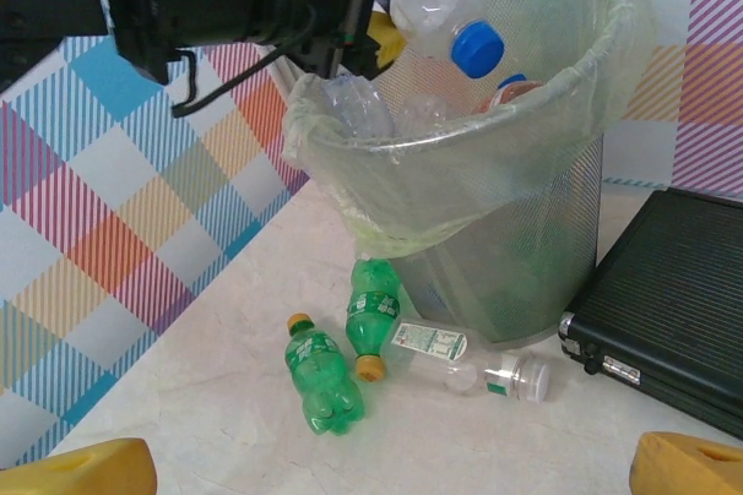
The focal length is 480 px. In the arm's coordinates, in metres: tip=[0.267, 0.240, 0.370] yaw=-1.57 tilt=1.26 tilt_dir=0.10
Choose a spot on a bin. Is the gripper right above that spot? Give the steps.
Bin: at (513, 230)
Spot straight below the gripper: below the image
Offset right in the image ≈ 0.048 m
Offset up in the image ≈ 0.255 m
Image right, in the arm's axes = (cos(yaw), sin(yaw)) = (cos(-1.57), sin(-1.57)) = (0.001, -1.000)
Image up, in the arm's axes = (-sin(yaw), cos(yaw)) = (1.000, 0.001)
Move = offset right × image right + offset up × image up = 0.048 × (0.001, -1.000) + 0.255 × (1.000, 0.001) = (0.255, -0.048) m
Goal = tip + move = (0.267, 0.240) + (0.255, -0.048) = (0.522, 0.192) m
Length of the move = √(0.255² + (-0.048)²) = 0.259 m
Lined up (within 0.02 m)? 0.259 ≥ 0.02, so no
